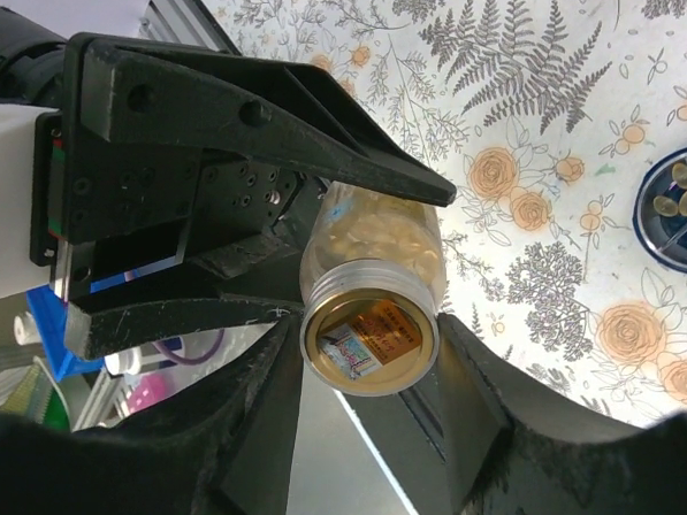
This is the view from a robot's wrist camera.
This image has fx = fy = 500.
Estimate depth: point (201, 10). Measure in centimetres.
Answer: 62.6 centimetres
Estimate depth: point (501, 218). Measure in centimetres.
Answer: 36.9 centimetres
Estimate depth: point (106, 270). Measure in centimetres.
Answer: 17.5 centimetres
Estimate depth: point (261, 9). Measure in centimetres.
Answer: 54.5 centimetres
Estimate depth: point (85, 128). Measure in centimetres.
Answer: 13.9 centimetres
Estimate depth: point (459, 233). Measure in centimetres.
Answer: 39.3 centimetres
